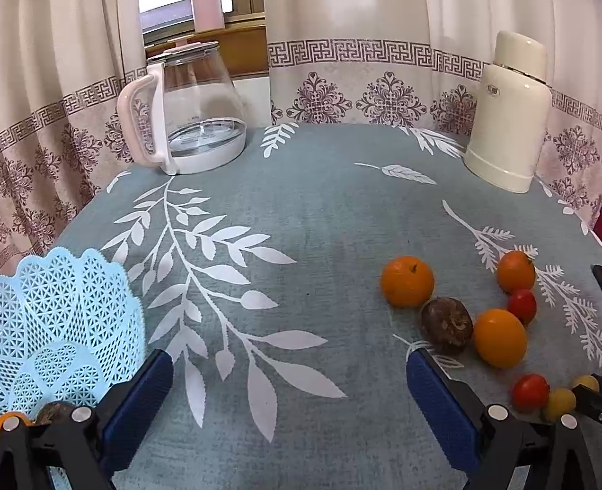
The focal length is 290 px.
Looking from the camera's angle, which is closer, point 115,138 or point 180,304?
point 180,304

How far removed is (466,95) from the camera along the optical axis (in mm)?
516

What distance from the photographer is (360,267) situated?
9.45 inches

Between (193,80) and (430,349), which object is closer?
(430,349)

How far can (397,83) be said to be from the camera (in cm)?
50.5

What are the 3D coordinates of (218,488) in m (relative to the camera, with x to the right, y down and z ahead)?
(-0.043, 0.128, 0.110)

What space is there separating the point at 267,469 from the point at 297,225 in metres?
0.215

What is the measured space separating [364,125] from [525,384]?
494mm

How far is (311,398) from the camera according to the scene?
0.156 metres

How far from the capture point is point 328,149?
42.3 centimetres

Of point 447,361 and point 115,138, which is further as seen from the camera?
point 115,138

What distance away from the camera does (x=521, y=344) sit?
146mm

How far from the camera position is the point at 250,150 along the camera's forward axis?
0.441m

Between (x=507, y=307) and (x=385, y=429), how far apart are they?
14.4 centimetres

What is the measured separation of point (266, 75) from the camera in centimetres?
53.3

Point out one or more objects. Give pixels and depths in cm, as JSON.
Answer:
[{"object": "table", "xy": [290, 226], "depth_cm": 28.5}, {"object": "perforated blue basket", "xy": [39, 321], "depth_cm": 17.0}]

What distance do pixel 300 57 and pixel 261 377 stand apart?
1.753 feet

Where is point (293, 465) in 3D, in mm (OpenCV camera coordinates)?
(-3, 117, 124)
